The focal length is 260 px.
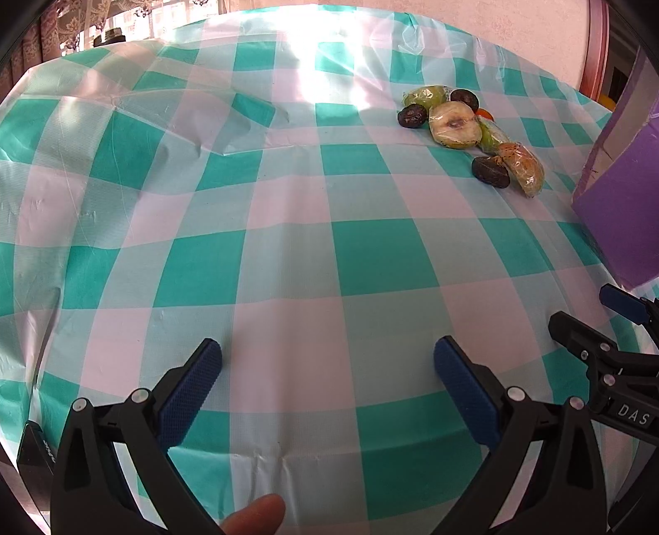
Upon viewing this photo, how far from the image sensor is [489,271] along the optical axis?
0.141m

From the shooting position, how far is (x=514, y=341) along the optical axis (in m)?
0.112

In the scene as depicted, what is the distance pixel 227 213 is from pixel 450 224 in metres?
0.159

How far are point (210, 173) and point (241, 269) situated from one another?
125mm

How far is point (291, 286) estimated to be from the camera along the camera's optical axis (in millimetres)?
134

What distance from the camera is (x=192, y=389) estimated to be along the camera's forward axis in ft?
0.252

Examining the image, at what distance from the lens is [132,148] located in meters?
0.144

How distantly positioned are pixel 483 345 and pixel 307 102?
1.057 feet

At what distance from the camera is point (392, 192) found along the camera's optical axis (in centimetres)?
18.5

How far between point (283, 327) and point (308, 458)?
0.063 m

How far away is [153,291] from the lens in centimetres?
13.1

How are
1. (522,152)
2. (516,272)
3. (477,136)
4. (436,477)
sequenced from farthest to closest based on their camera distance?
(477,136) → (522,152) → (516,272) → (436,477)

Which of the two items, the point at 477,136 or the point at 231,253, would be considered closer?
the point at 231,253

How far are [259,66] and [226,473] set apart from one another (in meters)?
0.404

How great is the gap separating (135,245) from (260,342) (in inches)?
5.25

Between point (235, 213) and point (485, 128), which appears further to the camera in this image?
point (485, 128)

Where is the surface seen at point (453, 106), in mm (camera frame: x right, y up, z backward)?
(141, 184, -224)

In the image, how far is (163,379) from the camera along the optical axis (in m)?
0.070

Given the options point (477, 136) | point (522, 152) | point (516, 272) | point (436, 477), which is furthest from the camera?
point (477, 136)

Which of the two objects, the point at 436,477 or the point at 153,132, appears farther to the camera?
the point at 153,132

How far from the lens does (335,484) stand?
76 millimetres

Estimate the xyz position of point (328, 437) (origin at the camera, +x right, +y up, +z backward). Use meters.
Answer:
(-0.001, -0.070, -0.089)

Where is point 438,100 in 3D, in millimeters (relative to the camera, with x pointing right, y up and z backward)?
(137, 210, -251)
